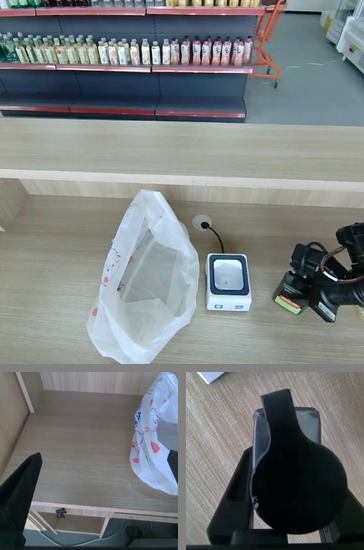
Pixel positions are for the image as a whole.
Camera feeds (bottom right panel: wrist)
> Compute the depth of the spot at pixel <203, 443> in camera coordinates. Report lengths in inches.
7.1 inches
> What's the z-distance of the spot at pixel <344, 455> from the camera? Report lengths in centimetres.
19.6 centimetres
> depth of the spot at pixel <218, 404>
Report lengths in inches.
6.9 inches
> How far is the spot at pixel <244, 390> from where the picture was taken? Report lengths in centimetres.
17.4 centimetres
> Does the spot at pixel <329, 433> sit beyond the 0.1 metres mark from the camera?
yes
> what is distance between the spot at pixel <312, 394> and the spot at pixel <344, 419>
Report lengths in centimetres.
4.7 centimetres
